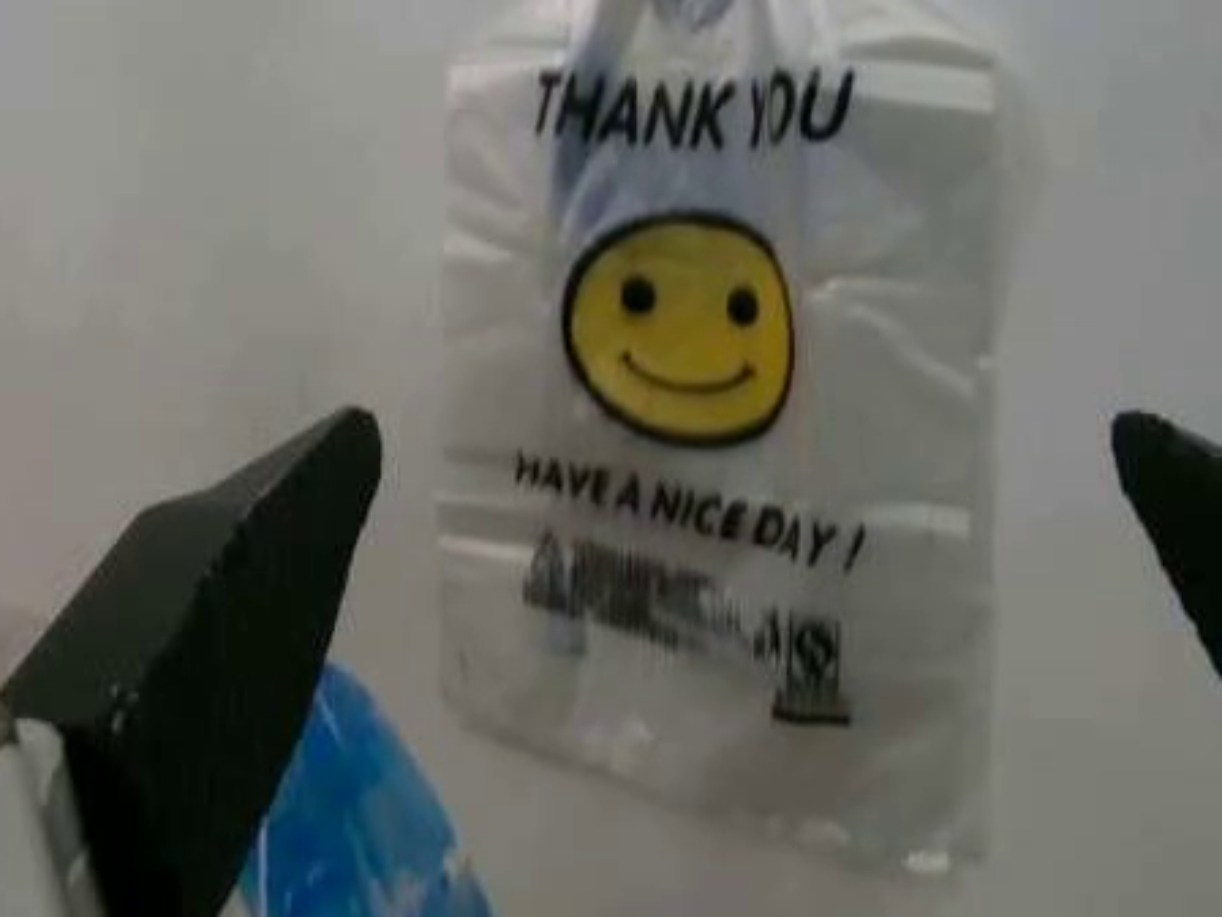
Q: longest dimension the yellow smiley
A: ~120 mm
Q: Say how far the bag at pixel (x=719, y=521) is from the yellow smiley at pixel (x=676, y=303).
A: ~84 mm
